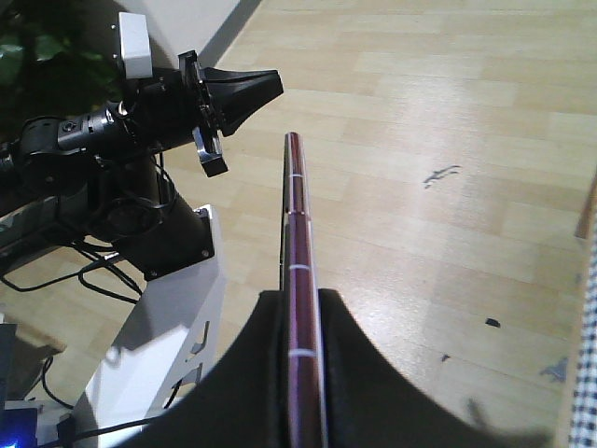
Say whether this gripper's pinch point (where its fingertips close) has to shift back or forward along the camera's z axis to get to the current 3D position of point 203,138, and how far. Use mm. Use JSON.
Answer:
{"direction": "forward", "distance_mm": 293}

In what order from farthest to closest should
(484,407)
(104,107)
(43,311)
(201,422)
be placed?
(43,311) > (484,407) > (104,107) > (201,422)

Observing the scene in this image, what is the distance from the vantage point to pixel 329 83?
1875 mm

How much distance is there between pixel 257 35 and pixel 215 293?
1.904m

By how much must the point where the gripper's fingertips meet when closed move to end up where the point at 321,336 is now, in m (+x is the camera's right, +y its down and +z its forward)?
(0.005, -0.004, -0.027)

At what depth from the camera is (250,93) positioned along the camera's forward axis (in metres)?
0.442

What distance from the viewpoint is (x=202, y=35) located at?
205.7 centimetres

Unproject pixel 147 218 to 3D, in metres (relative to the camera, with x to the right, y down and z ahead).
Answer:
(-0.152, 0.009, 0.469)

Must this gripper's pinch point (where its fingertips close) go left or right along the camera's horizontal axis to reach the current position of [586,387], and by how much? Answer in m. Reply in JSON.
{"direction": "right", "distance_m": 0.409}

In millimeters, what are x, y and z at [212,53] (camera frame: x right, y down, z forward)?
(-392, -715, 2128)

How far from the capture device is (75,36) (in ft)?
5.115

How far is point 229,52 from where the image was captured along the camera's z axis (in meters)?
2.201

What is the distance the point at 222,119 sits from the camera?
43.7 cm

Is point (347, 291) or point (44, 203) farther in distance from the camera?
point (347, 291)

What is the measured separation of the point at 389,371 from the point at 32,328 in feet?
5.945

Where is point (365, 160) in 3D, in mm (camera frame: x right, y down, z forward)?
(233, -171, 1599)

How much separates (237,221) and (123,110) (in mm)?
1207

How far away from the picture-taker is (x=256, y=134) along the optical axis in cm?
182.8

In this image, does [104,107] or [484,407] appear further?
[484,407]

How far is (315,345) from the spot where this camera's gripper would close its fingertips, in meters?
0.029

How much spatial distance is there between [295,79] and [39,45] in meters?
0.937

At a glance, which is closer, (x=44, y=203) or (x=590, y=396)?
(x=44, y=203)

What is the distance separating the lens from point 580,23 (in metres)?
1.680

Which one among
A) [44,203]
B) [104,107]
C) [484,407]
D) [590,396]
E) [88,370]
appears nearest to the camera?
[104,107]

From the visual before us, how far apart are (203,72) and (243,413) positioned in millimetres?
413

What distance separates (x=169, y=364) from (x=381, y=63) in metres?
1.614

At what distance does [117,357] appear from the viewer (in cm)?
53.9
